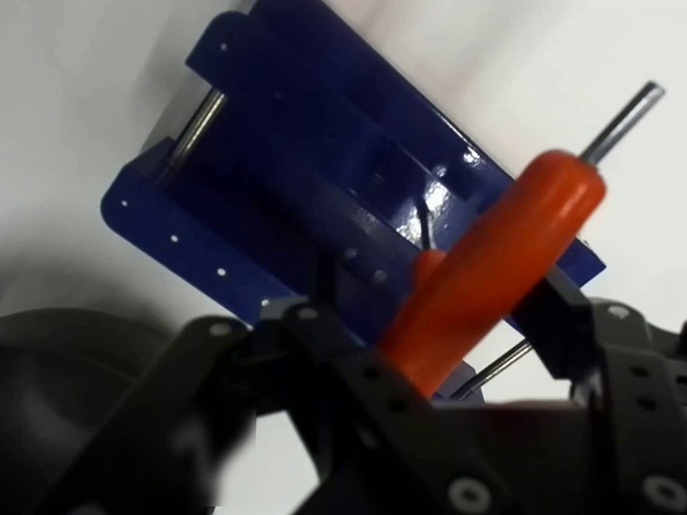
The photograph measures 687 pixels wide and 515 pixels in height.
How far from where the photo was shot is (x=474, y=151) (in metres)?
0.27

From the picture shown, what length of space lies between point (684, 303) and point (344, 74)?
10.19 inches

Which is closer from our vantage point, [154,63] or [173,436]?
[173,436]

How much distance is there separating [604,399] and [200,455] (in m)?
0.07

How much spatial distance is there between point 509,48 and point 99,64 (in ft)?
0.75

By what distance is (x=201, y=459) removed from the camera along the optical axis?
0.09 meters

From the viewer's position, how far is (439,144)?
0.26 m

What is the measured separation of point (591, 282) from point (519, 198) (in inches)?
9.15

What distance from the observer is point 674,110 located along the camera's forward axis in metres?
0.29

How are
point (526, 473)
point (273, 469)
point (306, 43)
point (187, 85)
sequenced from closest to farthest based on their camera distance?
point (526, 473), point (306, 43), point (187, 85), point (273, 469)

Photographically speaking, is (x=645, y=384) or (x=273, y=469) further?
(x=273, y=469)

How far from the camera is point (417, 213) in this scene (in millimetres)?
278

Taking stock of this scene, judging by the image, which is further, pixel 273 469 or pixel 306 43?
pixel 273 469

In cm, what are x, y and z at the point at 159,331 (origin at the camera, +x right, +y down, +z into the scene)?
(-12.8, 5.2, 36.7)

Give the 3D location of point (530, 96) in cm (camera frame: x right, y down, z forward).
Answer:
(10.4, -8.9, 29.2)

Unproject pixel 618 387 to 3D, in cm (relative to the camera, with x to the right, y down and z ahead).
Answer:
(4.7, 2.2, 9.0)

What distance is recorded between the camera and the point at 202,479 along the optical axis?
86 millimetres

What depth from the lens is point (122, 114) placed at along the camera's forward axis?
31.2 cm

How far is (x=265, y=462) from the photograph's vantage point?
410mm

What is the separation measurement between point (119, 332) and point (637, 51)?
1.044 ft

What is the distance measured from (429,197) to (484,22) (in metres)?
0.10

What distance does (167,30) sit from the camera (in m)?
0.29

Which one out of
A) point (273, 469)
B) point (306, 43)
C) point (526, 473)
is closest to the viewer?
point (526, 473)
